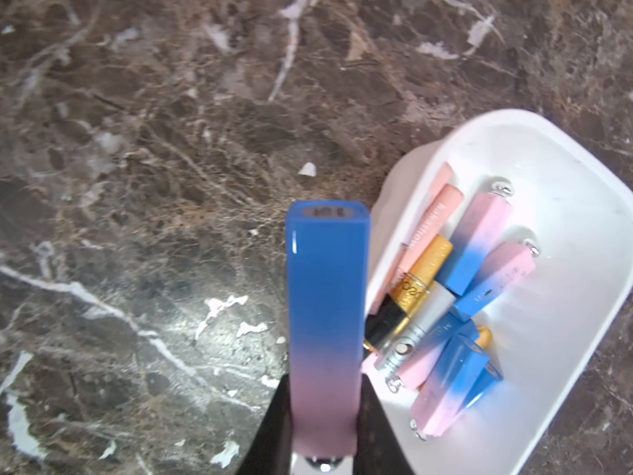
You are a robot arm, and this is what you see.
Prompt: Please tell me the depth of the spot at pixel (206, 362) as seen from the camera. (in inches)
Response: About 7.5 in.

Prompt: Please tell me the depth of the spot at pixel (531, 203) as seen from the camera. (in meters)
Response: About 0.193 m.

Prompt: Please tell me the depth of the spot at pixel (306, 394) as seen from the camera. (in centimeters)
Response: About 6.9 cm.

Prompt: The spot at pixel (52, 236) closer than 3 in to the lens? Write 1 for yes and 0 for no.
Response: 0

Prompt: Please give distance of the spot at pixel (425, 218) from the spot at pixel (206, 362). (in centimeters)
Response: About 17.8 cm.

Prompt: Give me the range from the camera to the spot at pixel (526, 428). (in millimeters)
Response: About 178 mm.

